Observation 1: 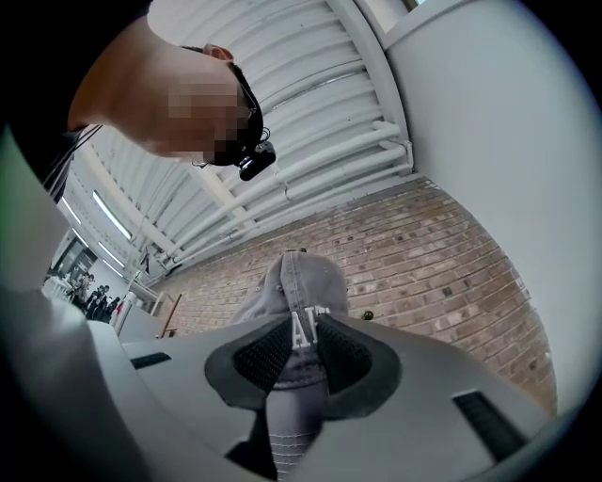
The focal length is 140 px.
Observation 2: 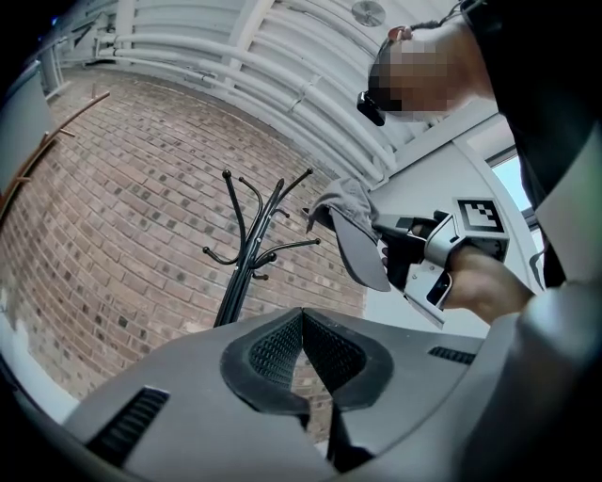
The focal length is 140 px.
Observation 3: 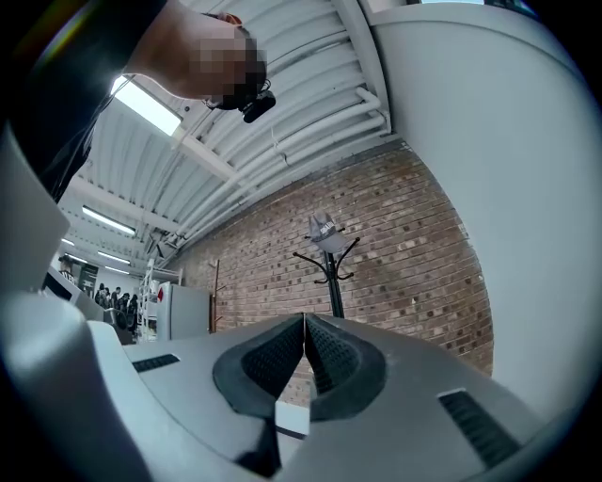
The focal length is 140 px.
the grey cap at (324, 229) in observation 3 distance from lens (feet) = 2.1
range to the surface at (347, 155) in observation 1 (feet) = 4.0
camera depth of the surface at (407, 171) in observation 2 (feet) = 4.0
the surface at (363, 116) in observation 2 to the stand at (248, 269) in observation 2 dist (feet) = 5.4
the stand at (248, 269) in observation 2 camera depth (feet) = 1.2
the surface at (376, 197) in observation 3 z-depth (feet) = 3.5
